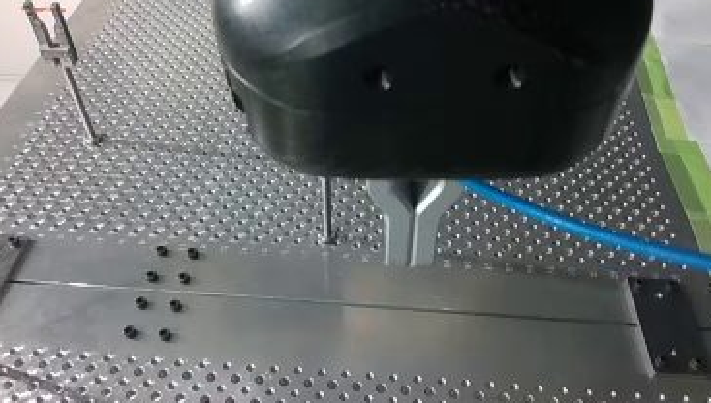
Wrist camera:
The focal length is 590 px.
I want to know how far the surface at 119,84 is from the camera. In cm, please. about 75.5 cm
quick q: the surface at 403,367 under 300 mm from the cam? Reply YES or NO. NO
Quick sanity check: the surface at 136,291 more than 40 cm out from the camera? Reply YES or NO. YES
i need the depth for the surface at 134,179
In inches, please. about 25.2 in
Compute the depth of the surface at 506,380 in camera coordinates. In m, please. about 0.489 m
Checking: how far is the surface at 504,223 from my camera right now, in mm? about 609 mm
